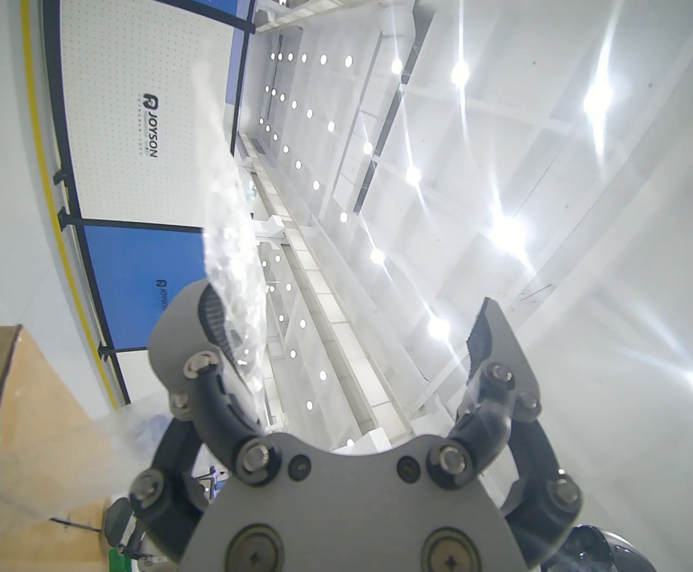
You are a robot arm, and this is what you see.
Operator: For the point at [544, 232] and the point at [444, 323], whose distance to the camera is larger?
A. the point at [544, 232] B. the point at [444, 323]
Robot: B. the point at [444, 323]
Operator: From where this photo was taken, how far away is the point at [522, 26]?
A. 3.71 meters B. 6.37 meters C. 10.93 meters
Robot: A. 3.71 meters
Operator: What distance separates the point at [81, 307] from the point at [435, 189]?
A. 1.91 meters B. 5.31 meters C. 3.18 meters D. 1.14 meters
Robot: B. 5.31 meters
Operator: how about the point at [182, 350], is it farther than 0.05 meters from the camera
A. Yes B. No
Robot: A. Yes
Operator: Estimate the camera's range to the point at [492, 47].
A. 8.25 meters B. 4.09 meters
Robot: B. 4.09 meters
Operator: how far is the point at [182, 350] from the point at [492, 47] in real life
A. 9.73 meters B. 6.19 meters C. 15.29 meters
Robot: B. 6.19 meters
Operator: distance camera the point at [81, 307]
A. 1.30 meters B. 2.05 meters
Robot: B. 2.05 meters
